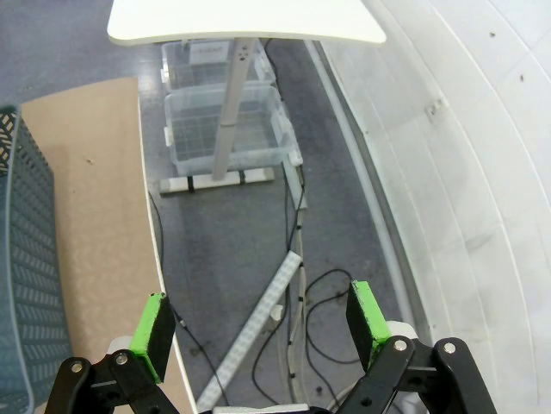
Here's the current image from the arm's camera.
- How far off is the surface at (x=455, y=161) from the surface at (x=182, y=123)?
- It's about 119 centimetres.
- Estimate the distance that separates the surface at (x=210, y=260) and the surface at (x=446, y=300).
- Approximately 99 centimetres.
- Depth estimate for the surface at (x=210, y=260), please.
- It's 123 centimetres away.
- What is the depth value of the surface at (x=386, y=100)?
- The surface at (x=386, y=100) sits about 131 centimetres away.
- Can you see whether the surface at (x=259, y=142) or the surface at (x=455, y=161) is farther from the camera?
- The surface at (x=259, y=142) is further.
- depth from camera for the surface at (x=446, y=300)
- 114 centimetres or so.
